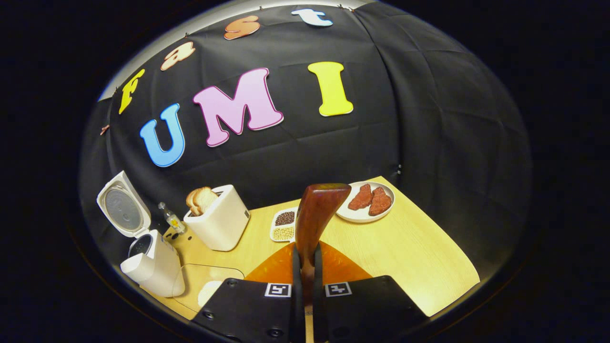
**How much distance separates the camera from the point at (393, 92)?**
0.586m

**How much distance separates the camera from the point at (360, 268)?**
0.082m

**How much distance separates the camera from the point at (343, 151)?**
0.678m

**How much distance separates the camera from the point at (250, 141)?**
0.603m

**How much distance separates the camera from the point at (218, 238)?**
0.360m

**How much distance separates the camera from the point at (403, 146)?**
0.686m

